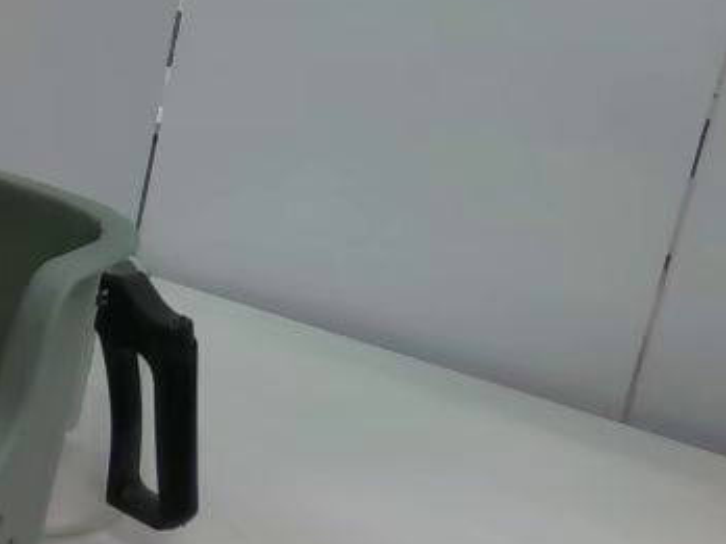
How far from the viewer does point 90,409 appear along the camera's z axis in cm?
69.6

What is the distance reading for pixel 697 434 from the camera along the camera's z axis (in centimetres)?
91.9

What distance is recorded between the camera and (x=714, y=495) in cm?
81.6

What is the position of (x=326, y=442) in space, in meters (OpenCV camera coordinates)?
(-0.021, 0.098, 0.738)

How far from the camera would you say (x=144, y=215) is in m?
0.975

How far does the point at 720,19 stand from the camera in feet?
2.818

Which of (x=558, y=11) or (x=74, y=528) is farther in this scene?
(x=558, y=11)

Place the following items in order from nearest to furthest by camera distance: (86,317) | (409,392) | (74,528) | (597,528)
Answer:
(86,317)
(74,528)
(597,528)
(409,392)

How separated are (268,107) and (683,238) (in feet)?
1.013

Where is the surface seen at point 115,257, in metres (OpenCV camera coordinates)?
(-0.058, -0.003, 0.297)

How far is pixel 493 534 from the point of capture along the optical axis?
2.222 feet

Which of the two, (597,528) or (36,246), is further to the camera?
(597,528)

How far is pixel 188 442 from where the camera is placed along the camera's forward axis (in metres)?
0.546

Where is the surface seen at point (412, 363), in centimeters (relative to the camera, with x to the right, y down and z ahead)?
(3.5, 6.6, 92.0)

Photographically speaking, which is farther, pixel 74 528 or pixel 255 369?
pixel 255 369

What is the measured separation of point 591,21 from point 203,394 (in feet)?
1.211

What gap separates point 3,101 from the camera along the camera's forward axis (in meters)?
0.745

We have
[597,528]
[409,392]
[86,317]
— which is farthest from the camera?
[409,392]

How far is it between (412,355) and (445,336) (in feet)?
0.096

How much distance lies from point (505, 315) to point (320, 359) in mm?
145

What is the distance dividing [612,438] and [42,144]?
1.378ft

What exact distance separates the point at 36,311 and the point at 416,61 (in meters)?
0.666

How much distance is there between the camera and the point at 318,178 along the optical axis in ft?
3.079
